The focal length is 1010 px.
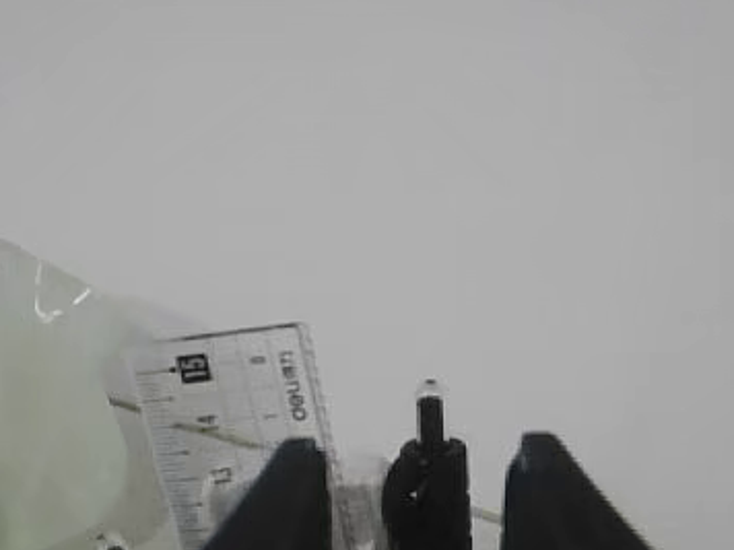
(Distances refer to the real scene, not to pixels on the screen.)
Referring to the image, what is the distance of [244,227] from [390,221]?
65 mm

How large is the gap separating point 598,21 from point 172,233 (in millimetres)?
283

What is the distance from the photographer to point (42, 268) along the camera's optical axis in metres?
0.35

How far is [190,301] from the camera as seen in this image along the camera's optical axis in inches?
16.30

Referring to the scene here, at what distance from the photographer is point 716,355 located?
14.15 inches

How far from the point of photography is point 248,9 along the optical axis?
2.076ft

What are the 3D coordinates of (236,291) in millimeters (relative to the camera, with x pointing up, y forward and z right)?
(-7, 416, -53)

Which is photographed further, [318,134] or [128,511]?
[318,134]

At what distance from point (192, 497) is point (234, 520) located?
79 millimetres

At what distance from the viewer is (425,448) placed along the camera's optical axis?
0.557ft

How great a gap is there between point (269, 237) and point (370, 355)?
9.0cm

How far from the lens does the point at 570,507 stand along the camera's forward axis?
0.10m

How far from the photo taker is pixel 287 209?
0.46m

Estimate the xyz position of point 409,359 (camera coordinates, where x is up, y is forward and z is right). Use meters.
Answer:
(-0.031, 0.375, 0.016)

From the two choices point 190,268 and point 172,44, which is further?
point 172,44

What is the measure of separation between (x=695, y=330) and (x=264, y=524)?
305mm

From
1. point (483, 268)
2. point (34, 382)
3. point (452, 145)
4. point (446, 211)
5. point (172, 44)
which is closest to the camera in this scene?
point (34, 382)

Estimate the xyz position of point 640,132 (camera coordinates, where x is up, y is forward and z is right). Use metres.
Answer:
(0.069, 0.480, 0.132)

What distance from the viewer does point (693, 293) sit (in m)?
0.39

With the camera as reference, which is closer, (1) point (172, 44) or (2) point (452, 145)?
(2) point (452, 145)

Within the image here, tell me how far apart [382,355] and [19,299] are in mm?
128

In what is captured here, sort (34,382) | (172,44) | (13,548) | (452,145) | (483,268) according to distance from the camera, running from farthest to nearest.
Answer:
(172,44)
(452,145)
(483,268)
(34,382)
(13,548)

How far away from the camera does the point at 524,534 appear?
10.2 centimetres
